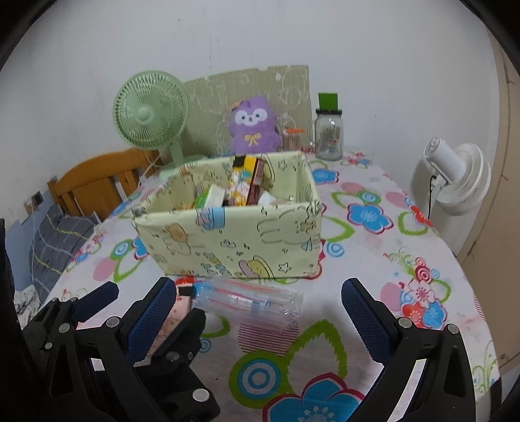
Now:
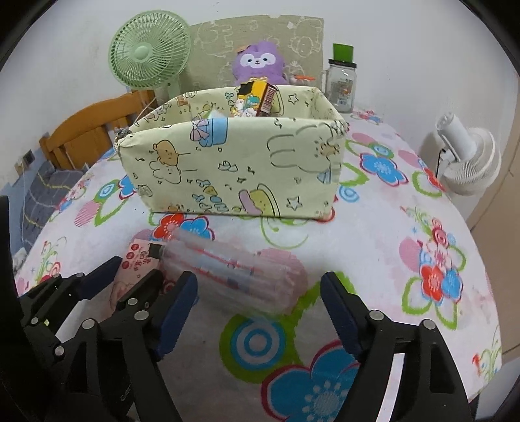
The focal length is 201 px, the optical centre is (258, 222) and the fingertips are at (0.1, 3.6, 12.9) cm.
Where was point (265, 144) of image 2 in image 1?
[255, 227]
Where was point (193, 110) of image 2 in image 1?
[195, 179]
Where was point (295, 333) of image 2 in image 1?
[288, 370]
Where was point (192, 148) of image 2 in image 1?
[198, 230]
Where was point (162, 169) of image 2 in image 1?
[174, 244]
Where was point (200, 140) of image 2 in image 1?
[204, 225]
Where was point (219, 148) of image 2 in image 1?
[220, 231]
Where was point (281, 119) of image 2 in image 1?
[266, 207]
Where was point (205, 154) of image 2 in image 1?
[209, 234]
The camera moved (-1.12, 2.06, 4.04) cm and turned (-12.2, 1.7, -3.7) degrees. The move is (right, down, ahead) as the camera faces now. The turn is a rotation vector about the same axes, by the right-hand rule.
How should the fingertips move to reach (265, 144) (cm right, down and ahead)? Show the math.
In image 1: (255, 227)
Lens distortion: too large to triangulate
Depth by eye ≈ 13.0 cm
Right of the camera ≈ 0.5 cm
Down from the camera ≈ -5.3 cm
From the fingertips = (right, down, depth) − fingertips = (0.5, -5.3, 13.0) − (0.1, 3.6, 12.9) = (0.4, -8.9, 0.1) cm
Between the fingers? no
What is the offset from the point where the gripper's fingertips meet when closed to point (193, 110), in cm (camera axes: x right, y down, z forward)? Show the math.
In image 1: (195, 179)
Lens distortion: too large to triangulate
Depth by eye ≈ 24.6 cm
Right of the camera ≈ -9.4 cm
Down from the camera ≈ -16.2 cm
From the fingertips = (right, down, depth) − fingertips = (-9.4, -16.2, 24.6) − (0.1, 3.6, 12.9) = (-9.5, -19.8, 11.7) cm
Between the fingers? no
